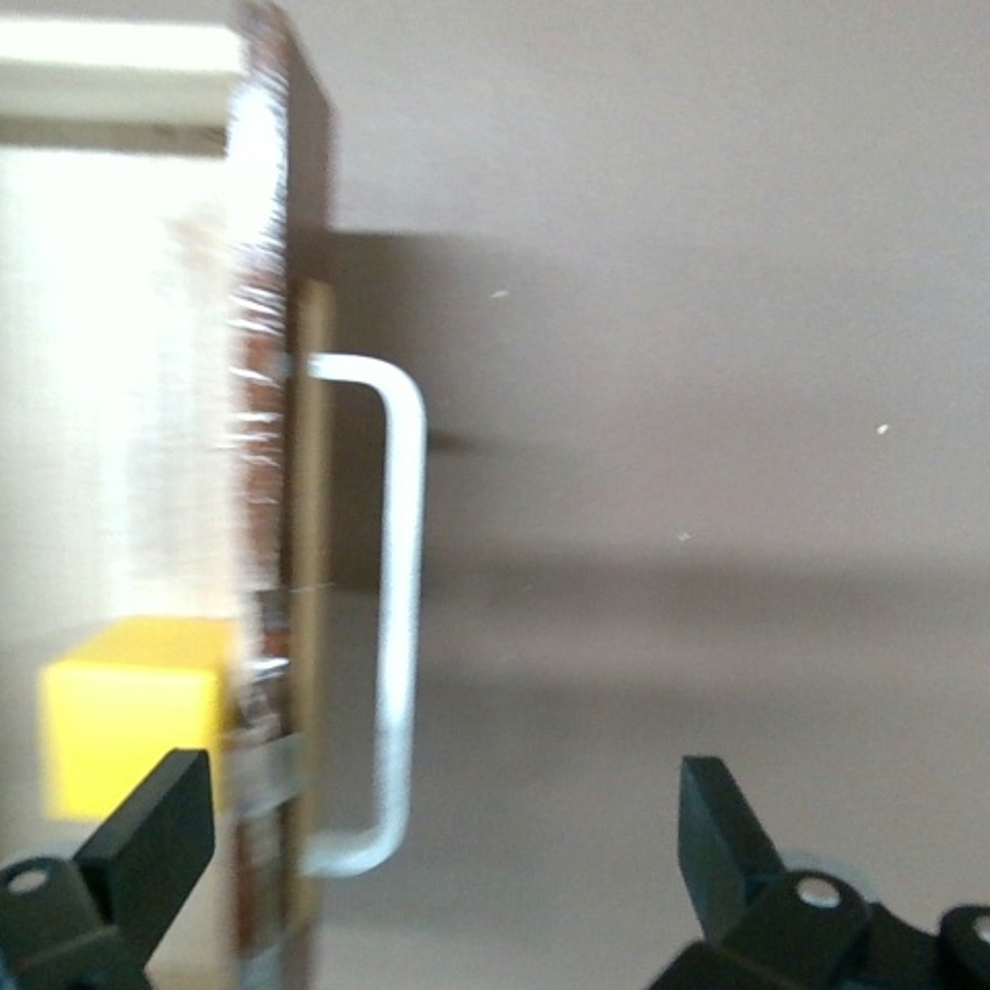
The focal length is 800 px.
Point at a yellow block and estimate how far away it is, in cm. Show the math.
Position in the image: (139, 691)
Edge pixels: (42, 718), (221, 718)
Size in the image = 221 − 42 = 179 px
Real size ≈ 5.5 cm
Distance = focal length × real size ÷ size in the image = 800 × 5.5 ÷ 179 = 24.6 cm
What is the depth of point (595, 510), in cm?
38.2
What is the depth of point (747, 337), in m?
0.363
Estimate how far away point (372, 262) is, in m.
0.369
